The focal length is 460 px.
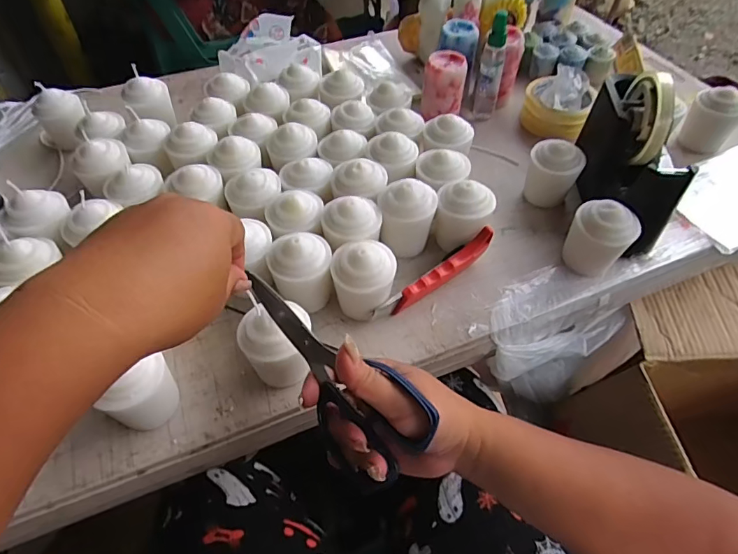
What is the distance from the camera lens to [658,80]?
0.443m

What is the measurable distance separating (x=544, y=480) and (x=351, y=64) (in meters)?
0.625

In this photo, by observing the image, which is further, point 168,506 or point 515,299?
point 168,506

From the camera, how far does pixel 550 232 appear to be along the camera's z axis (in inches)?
19.99

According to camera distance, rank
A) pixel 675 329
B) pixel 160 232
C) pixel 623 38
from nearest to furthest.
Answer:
pixel 160 232, pixel 675 329, pixel 623 38

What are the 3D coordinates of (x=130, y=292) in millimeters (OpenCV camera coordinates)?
(-97, 6, 185)

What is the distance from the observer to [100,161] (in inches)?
18.97

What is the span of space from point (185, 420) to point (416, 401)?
0.207m

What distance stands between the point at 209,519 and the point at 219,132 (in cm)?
42.5

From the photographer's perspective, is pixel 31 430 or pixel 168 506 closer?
pixel 31 430

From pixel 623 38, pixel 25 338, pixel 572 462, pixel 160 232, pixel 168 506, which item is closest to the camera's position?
pixel 25 338

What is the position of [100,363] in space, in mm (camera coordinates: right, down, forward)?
(-103, 33, 175)

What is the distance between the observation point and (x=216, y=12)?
4.272 feet

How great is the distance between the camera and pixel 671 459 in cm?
47.6

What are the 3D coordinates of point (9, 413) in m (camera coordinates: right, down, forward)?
(-0.121, 0.046, 0.153)

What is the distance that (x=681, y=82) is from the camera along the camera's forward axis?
71.3 centimetres

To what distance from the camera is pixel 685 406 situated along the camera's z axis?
29.03 inches

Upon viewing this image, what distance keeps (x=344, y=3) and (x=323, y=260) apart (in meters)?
1.012

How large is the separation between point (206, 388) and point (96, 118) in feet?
1.177

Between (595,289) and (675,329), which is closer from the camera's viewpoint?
(595,289)

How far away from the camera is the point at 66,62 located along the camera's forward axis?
1.741m

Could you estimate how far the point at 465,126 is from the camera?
517mm

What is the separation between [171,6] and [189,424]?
1.240m
